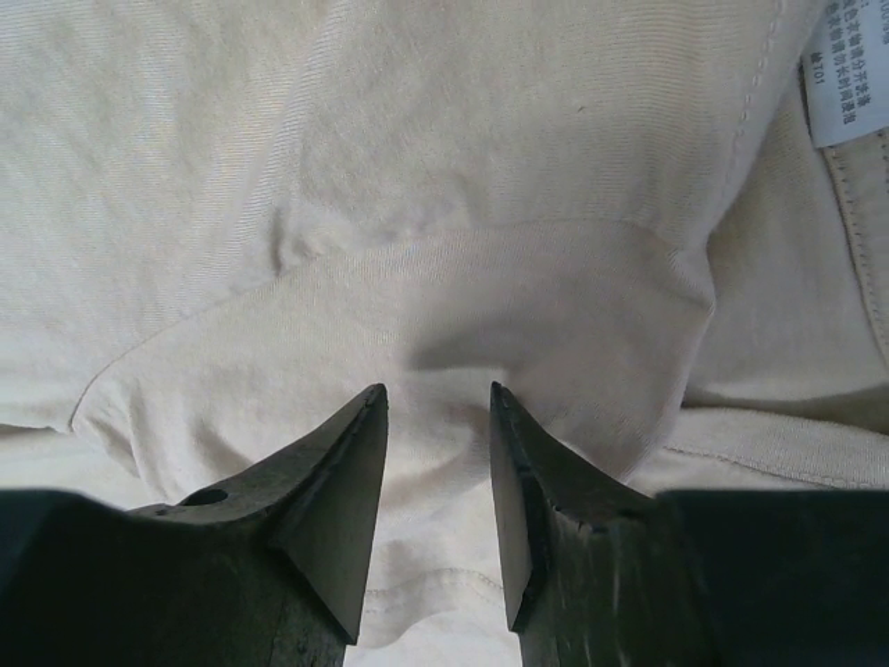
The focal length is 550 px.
How much further along its pointing direction must the tool tip go to reach the level of the tan cloth at (x=417, y=167)?
34 mm ahead.

Depth reading at the white neck label at (x=848, y=70)?
105 mm from the camera.

How far laterally do the gripper fingers have to travel to be aligned with the white neck label at (x=848, y=70)?
81 mm to the right, more or less.

Sideways move to line up with the tan cloth at (x=417, y=167), please.
Should be 4 mm to the left.

